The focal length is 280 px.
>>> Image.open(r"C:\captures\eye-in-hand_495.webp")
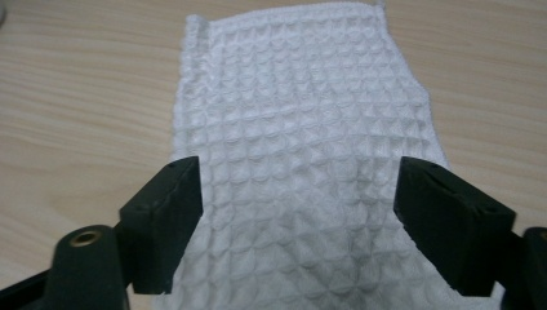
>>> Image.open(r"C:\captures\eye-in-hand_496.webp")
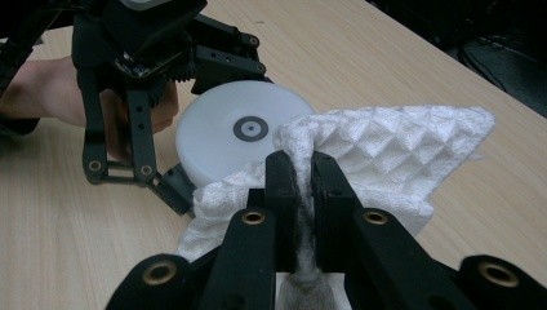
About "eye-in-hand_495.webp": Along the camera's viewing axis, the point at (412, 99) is 16.3cm out.
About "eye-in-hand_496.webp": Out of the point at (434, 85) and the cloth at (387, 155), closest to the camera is the cloth at (387, 155).
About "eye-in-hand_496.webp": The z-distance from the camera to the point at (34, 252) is 22.1cm.
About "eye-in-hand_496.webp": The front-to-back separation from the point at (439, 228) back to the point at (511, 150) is 6.5cm.
